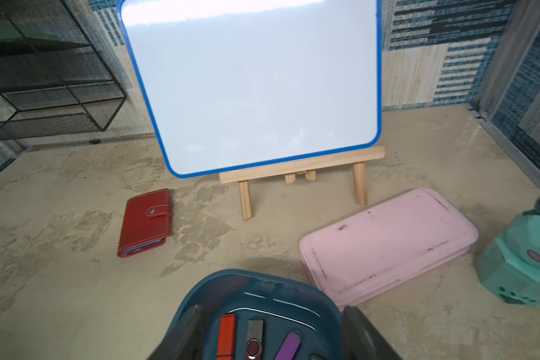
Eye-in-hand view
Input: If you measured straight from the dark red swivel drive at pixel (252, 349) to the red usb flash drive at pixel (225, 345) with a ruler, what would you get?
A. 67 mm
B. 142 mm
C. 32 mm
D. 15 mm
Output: C
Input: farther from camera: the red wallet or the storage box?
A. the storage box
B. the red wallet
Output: B
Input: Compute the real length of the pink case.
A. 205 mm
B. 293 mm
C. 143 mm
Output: A
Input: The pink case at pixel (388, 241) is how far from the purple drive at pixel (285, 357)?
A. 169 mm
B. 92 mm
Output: A
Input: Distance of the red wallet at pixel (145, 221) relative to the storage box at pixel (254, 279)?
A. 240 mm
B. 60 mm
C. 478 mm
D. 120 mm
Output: A
